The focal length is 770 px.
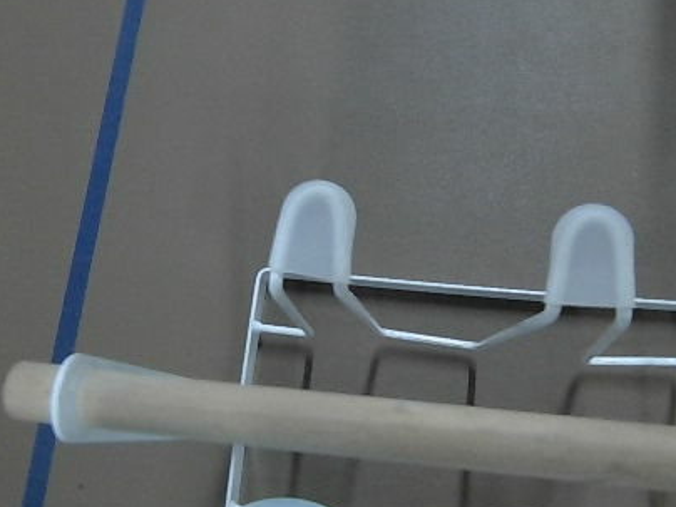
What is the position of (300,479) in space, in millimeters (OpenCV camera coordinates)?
(-16, 98, 332)

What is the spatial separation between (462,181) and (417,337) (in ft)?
0.25

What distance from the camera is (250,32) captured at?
389 millimetres

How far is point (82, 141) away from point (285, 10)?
0.12 metres

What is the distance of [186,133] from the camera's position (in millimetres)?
381

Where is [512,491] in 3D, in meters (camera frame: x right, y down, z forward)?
(0.074, 0.101, 0.320)

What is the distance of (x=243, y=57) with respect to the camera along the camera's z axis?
0.39 metres

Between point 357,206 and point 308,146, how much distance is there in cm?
3.8

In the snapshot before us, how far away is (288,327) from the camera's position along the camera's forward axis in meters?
0.35

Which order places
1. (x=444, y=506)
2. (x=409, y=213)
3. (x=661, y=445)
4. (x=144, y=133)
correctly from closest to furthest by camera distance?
(x=661, y=445), (x=444, y=506), (x=409, y=213), (x=144, y=133)

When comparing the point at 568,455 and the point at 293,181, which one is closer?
the point at 568,455

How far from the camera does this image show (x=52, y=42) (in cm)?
40.3

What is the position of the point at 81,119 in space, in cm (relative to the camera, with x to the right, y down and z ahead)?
(-12.6, -6.5, 39.0)

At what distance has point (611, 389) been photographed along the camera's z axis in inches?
12.76

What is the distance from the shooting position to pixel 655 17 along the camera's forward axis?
363mm

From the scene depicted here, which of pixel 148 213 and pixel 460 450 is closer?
pixel 460 450

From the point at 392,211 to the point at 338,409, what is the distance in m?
0.20

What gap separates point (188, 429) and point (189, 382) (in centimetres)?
1.1

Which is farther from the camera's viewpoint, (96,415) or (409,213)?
(409,213)

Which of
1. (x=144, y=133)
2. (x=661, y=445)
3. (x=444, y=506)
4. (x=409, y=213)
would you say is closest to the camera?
(x=661, y=445)

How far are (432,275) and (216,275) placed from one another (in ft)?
0.33

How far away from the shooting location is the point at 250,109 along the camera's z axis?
379 millimetres

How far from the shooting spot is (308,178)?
36.6cm
